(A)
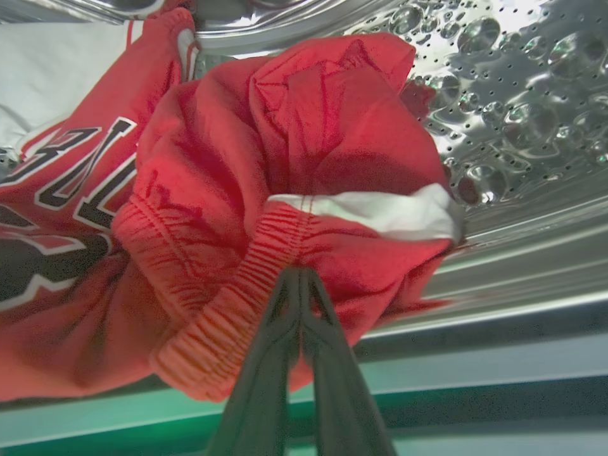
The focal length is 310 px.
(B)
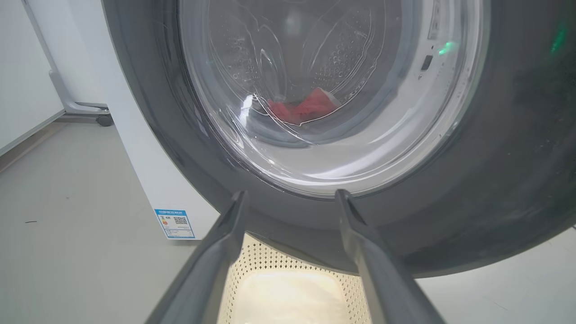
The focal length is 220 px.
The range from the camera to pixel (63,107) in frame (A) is 0.239 metres.
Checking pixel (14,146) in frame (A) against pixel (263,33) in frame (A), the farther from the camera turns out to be pixel (263,33) in frame (A).
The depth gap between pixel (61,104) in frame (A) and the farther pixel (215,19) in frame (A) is 0.049 metres.
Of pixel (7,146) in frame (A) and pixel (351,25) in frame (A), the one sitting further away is pixel (351,25) in frame (A).
